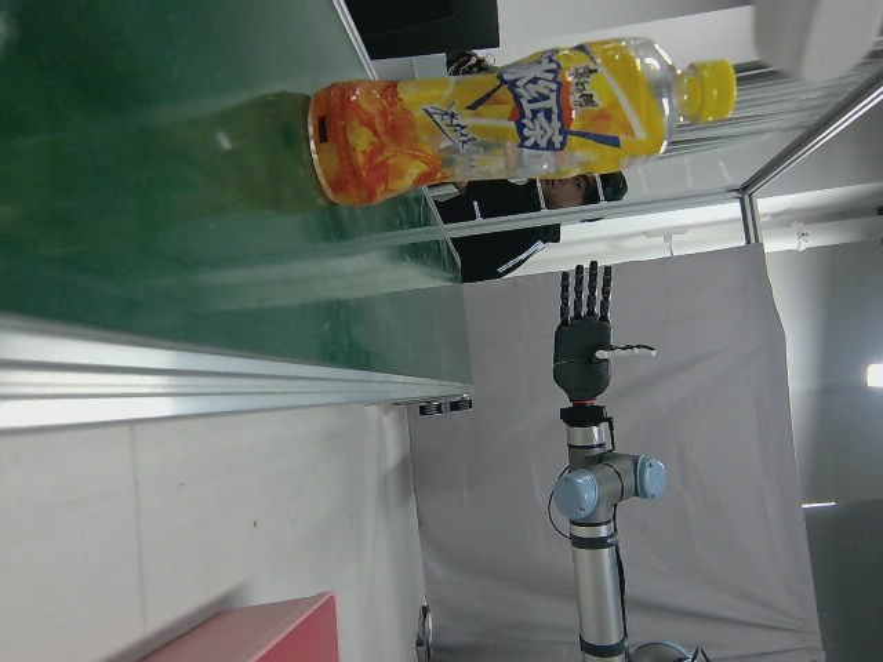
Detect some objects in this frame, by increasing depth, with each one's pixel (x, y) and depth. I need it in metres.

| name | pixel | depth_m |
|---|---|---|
| yellow plastic bottle | [609, 105] | 0.319 |
| red box | [297, 629] | 0.566 |

